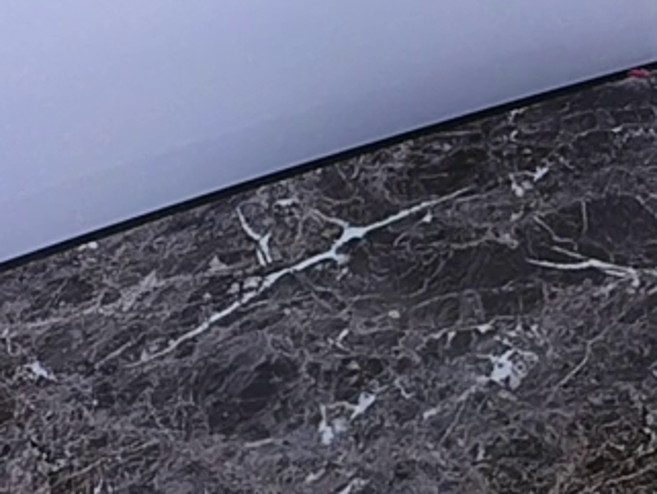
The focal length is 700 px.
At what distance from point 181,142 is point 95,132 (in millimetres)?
73

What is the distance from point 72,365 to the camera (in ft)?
1.544

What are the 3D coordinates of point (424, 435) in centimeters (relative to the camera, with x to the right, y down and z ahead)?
(5.4, 11.1, 40.1)

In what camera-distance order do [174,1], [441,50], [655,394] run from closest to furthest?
[655,394] → [174,1] → [441,50]

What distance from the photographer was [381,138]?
633 millimetres

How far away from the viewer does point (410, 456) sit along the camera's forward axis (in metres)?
0.392

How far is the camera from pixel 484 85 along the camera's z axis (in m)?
0.629

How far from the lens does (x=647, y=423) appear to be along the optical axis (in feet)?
1.244

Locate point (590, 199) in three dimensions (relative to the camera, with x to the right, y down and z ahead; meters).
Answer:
(0.202, -0.035, 0.516)

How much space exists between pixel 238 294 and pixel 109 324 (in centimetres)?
9.8

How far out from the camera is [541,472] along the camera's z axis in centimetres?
37.1

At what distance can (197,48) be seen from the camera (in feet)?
1.709

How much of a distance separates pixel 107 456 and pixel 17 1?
12.33 inches

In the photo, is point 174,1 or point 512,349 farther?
point 174,1

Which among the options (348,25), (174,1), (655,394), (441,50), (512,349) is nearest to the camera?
(655,394)

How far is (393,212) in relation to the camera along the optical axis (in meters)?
0.536

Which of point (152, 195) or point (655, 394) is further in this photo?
point (152, 195)

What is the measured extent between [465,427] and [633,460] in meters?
0.101

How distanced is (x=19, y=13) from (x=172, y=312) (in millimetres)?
241

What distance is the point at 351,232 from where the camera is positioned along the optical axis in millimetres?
526

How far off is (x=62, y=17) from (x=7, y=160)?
0.428ft

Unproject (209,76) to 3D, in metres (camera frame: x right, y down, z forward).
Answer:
(-0.096, -0.132, 0.541)

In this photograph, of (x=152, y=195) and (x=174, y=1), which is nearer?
(x=174, y=1)
